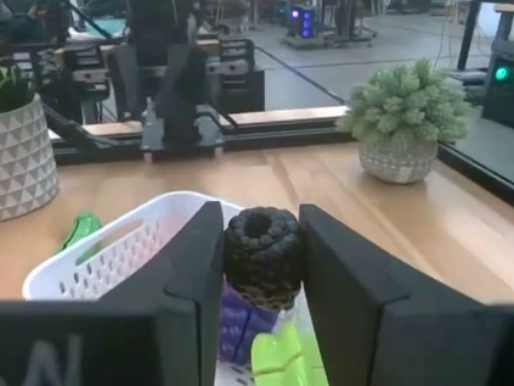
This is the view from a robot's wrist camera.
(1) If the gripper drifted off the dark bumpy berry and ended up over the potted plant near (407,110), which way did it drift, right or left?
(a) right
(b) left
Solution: a
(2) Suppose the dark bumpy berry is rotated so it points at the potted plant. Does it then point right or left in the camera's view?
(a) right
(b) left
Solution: a
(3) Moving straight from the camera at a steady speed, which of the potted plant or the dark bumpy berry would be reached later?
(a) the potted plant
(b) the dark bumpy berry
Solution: a
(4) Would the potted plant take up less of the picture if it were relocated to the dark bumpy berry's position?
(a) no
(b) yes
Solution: a
